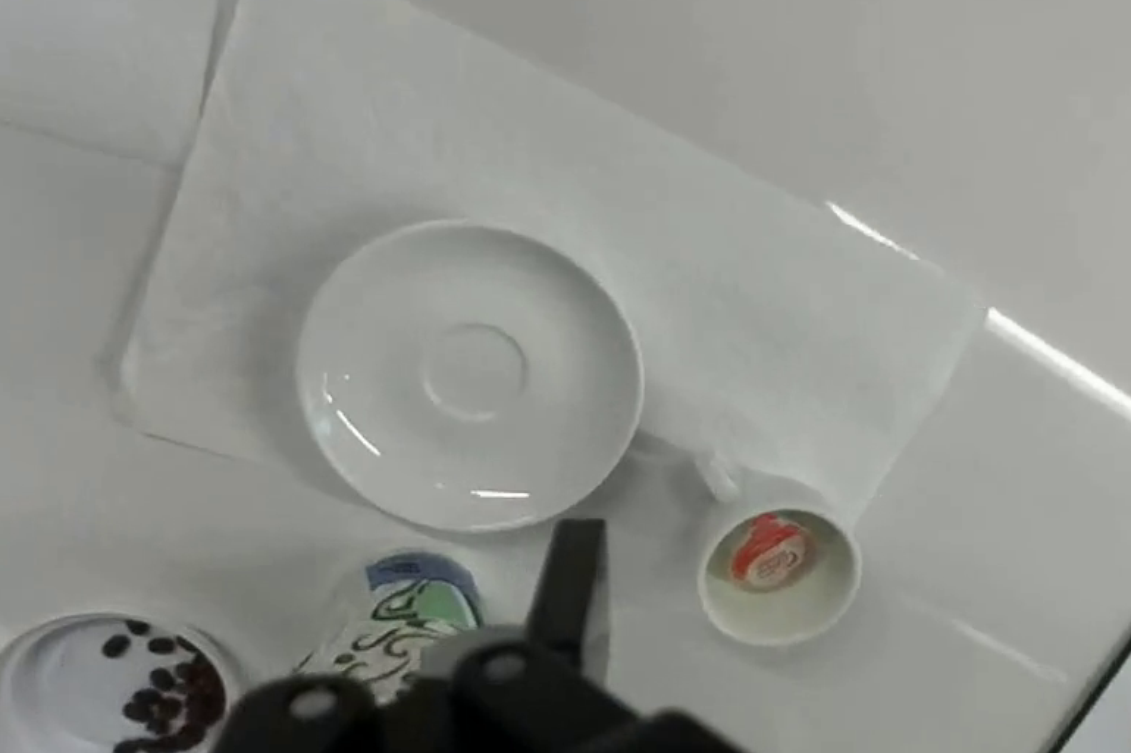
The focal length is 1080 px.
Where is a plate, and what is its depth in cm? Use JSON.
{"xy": [466, 370], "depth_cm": 39.5}
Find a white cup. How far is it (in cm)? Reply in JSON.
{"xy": [780, 554], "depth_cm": 41.4}
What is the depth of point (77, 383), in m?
0.38
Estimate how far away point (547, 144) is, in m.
0.37
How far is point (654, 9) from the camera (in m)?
0.35
